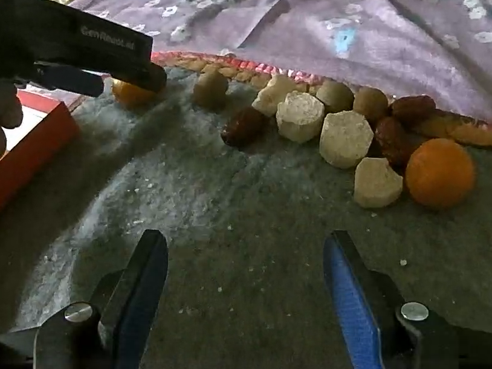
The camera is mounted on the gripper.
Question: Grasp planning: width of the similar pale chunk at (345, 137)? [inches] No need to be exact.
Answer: 1 in

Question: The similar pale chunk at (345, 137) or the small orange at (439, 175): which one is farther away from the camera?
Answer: the similar pale chunk

